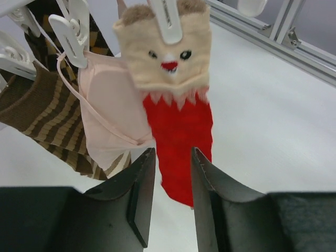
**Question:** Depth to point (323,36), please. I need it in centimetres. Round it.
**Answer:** The camera is 64 cm from point (323,36).

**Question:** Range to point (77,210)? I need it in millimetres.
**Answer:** About 37 mm from the camera.

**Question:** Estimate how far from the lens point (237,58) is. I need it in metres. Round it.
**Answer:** 0.61 m or so.

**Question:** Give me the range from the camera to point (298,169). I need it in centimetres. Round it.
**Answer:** 44 cm.

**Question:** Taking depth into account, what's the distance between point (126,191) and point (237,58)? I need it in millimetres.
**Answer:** Looks like 626 mm.

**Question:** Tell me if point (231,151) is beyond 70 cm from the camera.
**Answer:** no

